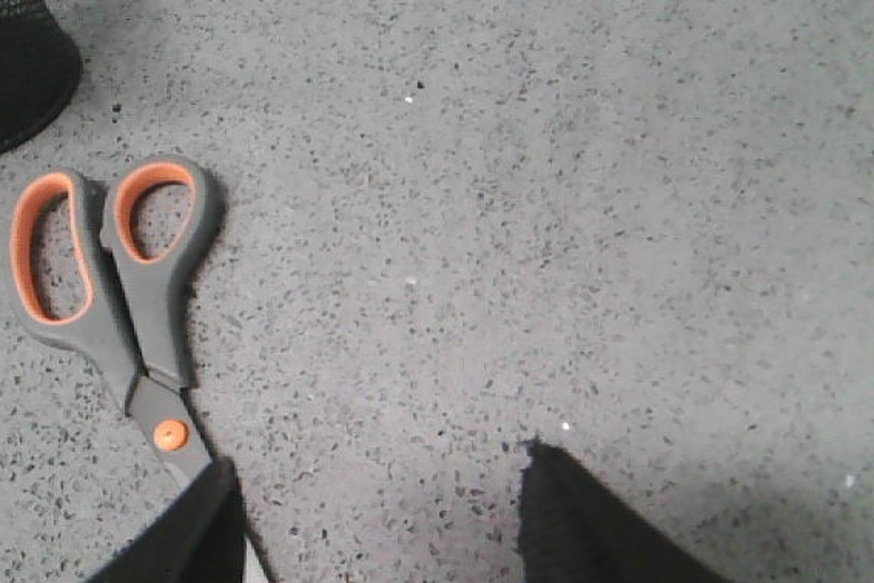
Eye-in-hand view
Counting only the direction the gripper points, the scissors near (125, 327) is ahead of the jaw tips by 135 mm.
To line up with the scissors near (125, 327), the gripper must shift left.
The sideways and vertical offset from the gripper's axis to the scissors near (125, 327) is 85 mm to the left and 24 mm down.
